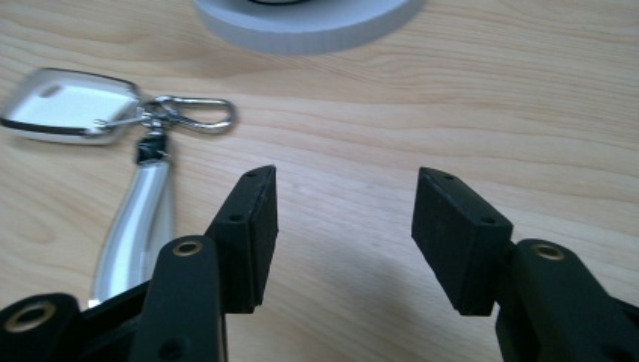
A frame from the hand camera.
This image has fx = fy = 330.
estimated depth of the bar located at (139, 227) (cm):
13.3
camera depth of point (472, 178) (cm):
14.5
the bar located at (139, 227) → point (458, 144) length (cm):
14.5
depth margin the clip located at (192, 113) over point (302, 315) (cm):
5.4
depth at point (580, 70) (cm):
17.3
farther one between point (487, 166) and the tag located at (68, 106):
tag located at (68, 106)
